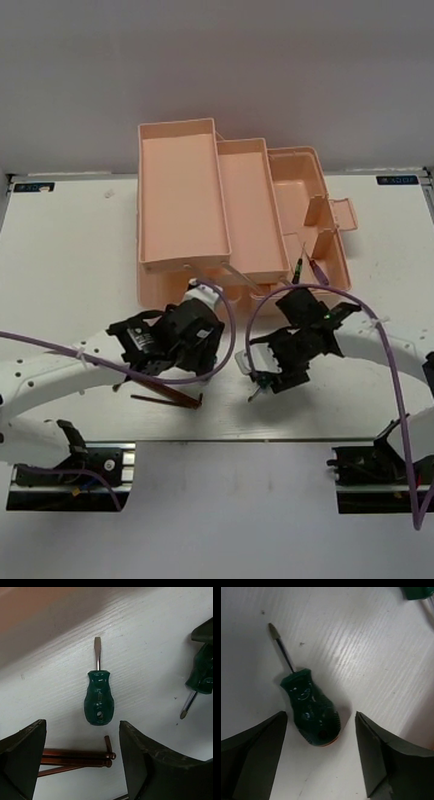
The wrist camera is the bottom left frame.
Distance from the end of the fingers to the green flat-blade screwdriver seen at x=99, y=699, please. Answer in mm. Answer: approx 58 millimetres
